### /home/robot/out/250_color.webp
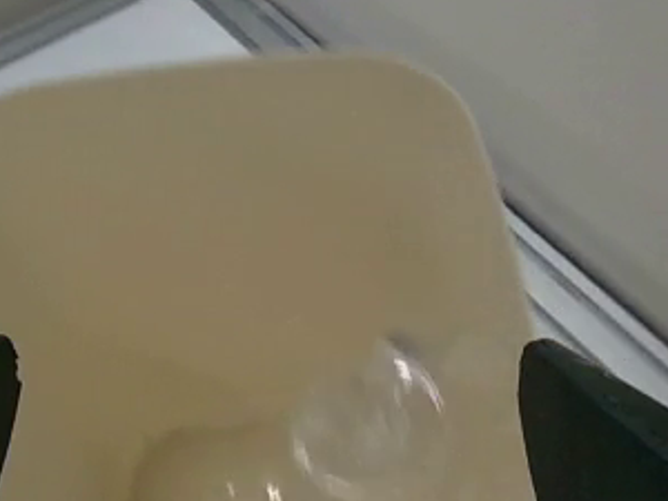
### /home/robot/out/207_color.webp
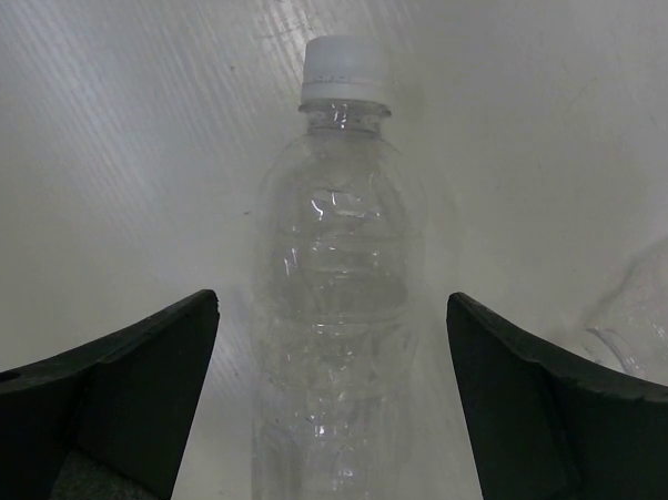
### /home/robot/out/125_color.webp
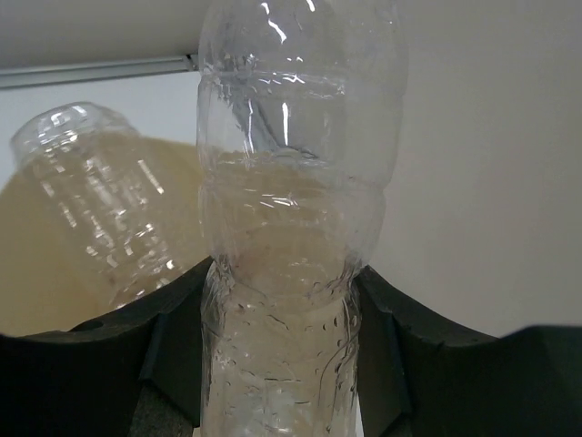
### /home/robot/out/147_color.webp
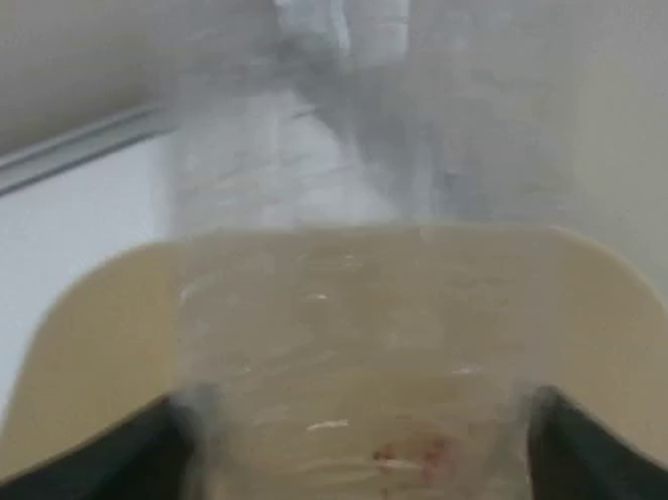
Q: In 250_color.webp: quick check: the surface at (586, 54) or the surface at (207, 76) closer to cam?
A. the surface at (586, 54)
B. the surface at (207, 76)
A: B
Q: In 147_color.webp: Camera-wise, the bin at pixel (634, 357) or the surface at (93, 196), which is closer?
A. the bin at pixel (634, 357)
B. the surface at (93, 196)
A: A
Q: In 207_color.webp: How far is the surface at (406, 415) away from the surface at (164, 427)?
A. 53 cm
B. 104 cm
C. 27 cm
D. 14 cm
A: D
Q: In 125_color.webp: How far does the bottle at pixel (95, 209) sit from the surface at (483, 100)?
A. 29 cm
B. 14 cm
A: A
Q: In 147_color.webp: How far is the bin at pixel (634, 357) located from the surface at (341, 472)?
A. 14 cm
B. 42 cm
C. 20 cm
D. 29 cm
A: A
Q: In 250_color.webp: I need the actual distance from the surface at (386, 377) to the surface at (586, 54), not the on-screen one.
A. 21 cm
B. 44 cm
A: A
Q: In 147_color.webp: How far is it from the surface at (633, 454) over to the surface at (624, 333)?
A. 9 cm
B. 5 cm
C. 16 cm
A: C
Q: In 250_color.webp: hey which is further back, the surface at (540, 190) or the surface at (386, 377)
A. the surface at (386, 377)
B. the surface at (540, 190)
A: B
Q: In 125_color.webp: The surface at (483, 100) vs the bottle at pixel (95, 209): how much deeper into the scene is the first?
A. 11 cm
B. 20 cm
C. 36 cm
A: A
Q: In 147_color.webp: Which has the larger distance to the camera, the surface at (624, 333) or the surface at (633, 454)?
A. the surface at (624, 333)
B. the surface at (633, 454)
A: A
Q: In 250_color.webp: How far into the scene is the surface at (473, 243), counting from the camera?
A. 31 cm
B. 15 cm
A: A
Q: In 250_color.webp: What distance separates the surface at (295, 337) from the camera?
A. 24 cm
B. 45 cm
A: B
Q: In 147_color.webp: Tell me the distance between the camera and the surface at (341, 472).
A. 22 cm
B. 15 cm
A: B
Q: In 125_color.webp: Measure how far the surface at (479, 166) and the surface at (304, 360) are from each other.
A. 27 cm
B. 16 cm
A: A
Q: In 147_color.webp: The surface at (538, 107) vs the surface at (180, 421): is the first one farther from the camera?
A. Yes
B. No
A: A
